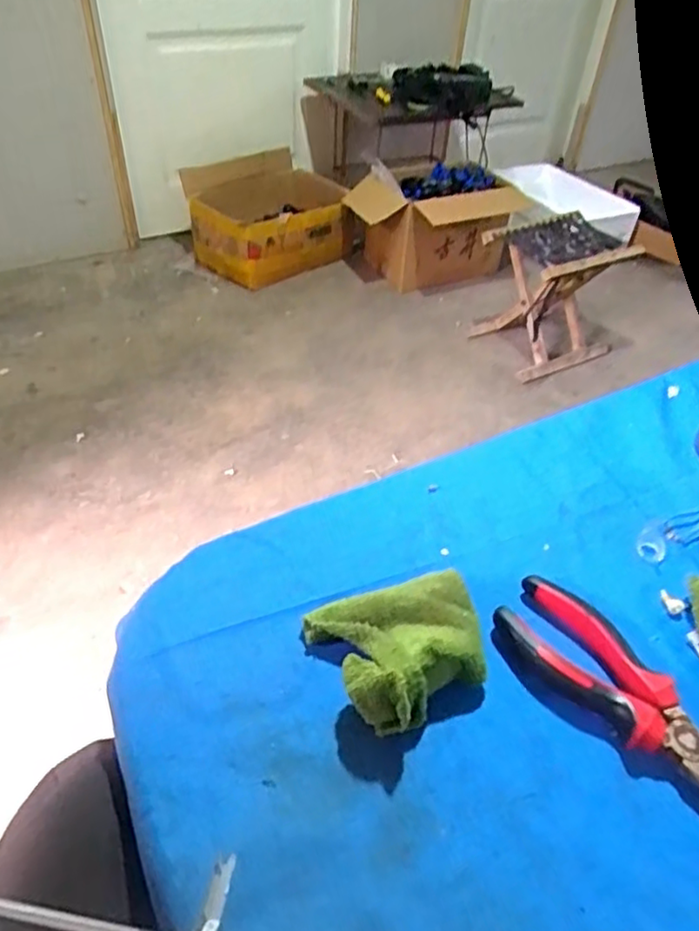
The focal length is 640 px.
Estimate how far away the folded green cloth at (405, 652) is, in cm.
36.2
